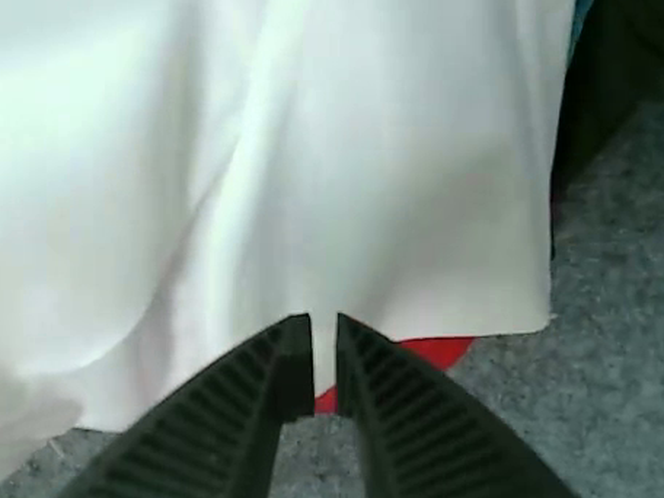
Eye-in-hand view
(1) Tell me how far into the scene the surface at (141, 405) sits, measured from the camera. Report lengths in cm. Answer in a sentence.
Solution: From where the picture was taken, the surface at (141, 405) is about 13.6 cm away.
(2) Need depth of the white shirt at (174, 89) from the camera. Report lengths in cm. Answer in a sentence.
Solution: In camera coordinates, the white shirt at (174, 89) has a depth of 10.7 cm.
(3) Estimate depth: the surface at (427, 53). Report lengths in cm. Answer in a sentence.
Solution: The surface at (427, 53) is at a depth of 11.1 cm.
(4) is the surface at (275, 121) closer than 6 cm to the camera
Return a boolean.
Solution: false
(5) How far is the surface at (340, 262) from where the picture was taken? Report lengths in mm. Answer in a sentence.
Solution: The surface at (340, 262) is at a depth of 127 mm.
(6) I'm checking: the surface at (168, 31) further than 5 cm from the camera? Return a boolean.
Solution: true
